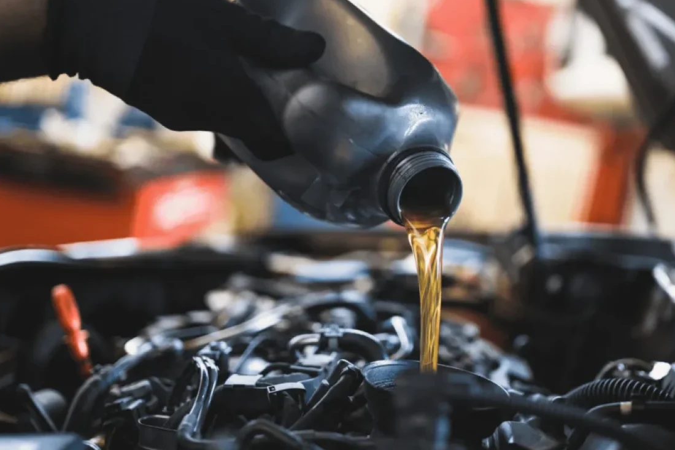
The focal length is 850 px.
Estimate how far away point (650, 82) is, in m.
1.19
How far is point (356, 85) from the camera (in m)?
0.65
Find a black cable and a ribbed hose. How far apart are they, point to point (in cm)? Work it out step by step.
Black cable: at (669, 118), depth ≈ 108.4 cm
Ribbed hose: at (614, 392), depth ≈ 60.9 cm
Offset in the image plane ≈ 31.1 cm
Depth offset = 108.4 − 60.9 = 47.5 cm
Total distance = √(offset in the image plane² + depth offset²) = √(31.1² + 47.5²) = 56.8 cm
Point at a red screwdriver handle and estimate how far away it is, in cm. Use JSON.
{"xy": [72, 326], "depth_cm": 75.6}
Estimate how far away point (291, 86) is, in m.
0.66
